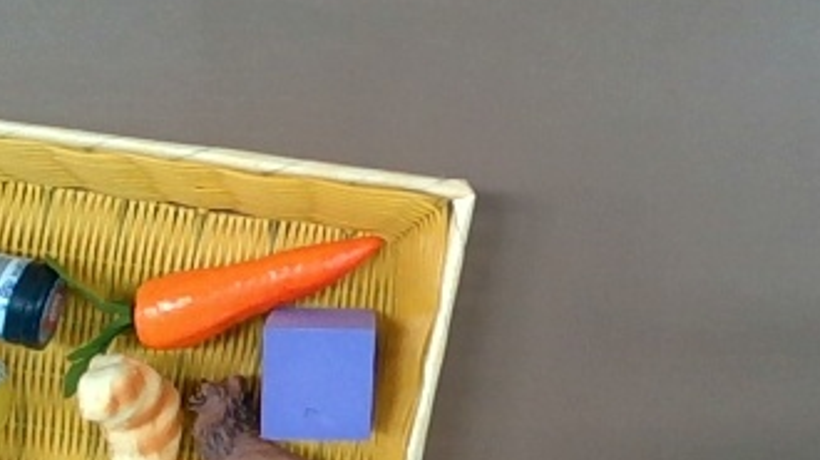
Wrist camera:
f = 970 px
1. The purple block: how wide? Report lengths in inches. Reply in plain English.
The true width of the purple block is 2.4 inches.
